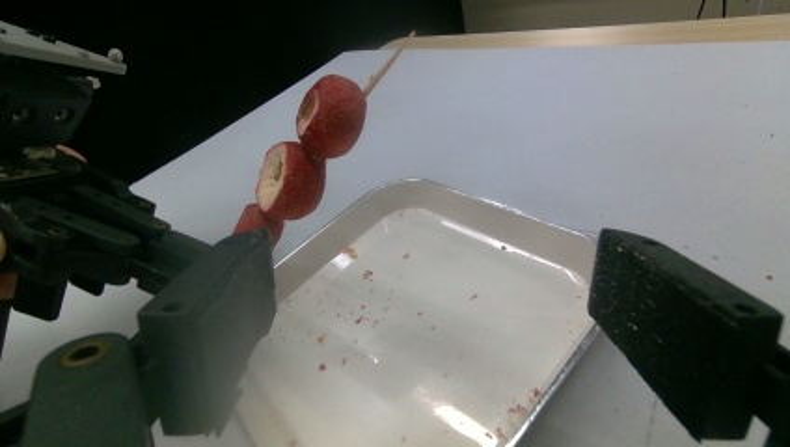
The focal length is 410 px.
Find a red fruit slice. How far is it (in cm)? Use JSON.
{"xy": [289, 190], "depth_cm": 15.0}
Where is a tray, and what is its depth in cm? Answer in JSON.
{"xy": [435, 330], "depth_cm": 18.0}
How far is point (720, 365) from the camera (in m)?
0.062
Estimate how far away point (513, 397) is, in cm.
14.8
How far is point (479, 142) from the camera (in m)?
0.292
